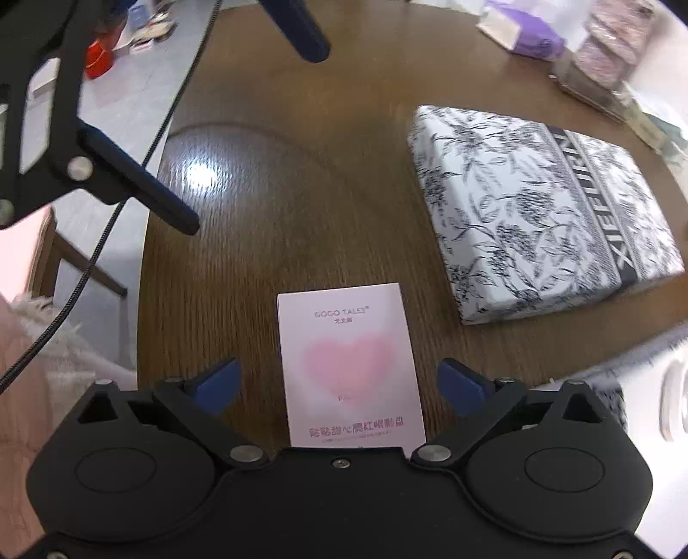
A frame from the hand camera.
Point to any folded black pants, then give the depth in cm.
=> No folded black pants in this image
How far is the point at <497, 252> away from the point at <133, 118> (cm)?
=> 193.7 cm
Where in the image can you see the pink heart-printed box?
=> <351, 366>
Depth order question: does the table at pixel <267, 224> come after the point at <99, 310> going away from the camera? (Y/N)
=> N
